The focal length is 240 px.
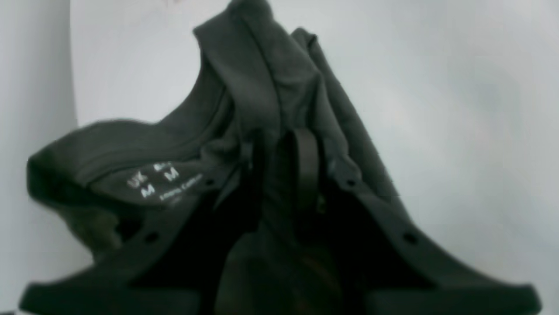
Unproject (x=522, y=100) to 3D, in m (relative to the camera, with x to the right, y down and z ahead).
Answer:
(0.094, -0.024, 0.092)

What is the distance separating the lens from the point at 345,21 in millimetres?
128

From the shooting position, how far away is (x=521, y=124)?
92 mm

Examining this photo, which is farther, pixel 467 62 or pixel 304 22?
pixel 304 22

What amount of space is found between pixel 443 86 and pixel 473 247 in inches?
2.74

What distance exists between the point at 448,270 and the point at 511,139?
76mm

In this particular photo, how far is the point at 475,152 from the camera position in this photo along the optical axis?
0.323ft

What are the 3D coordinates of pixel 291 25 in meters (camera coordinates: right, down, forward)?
(0.005, -0.083, 0.146)

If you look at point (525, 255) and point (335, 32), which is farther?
point (335, 32)

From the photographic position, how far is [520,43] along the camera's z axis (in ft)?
0.306

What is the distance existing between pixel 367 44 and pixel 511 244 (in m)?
0.107

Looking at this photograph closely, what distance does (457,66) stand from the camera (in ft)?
0.337

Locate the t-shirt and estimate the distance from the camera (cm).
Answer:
[262,75], 13.0 cm

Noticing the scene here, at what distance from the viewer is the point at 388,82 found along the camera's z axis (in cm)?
11.6

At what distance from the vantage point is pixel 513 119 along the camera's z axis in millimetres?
93

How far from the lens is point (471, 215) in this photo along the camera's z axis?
98mm

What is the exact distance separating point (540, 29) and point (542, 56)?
0.011m

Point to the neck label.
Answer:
(161, 182)
